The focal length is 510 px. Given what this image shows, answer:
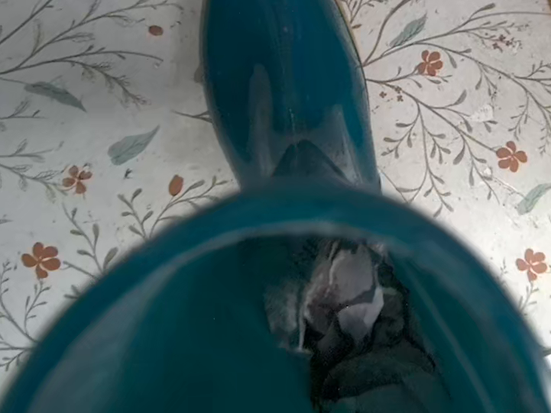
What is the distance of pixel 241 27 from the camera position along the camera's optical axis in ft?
0.838

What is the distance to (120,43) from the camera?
0.308m

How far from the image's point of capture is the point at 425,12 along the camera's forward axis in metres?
0.285

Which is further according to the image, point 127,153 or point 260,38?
point 127,153

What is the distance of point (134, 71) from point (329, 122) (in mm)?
130

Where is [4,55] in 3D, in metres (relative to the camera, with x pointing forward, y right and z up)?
(0.316, -0.147, 0.082)

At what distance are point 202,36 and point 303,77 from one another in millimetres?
65

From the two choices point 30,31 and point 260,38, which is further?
point 30,31

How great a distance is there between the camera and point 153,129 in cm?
31.3

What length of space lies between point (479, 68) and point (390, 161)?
0.076 m

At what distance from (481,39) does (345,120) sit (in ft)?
0.369

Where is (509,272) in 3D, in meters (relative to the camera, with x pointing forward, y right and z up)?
(0.301, 0.143, -0.038)

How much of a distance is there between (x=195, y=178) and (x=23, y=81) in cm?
10.7

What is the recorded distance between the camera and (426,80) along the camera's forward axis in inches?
11.43

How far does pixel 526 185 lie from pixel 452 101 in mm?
67

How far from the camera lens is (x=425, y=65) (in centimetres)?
28.9

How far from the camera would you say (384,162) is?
0.299 metres

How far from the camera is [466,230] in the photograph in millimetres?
300

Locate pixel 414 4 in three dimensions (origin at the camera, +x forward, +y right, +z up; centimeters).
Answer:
(28.5, 8.3, 11.3)

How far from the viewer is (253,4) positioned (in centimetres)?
25.2
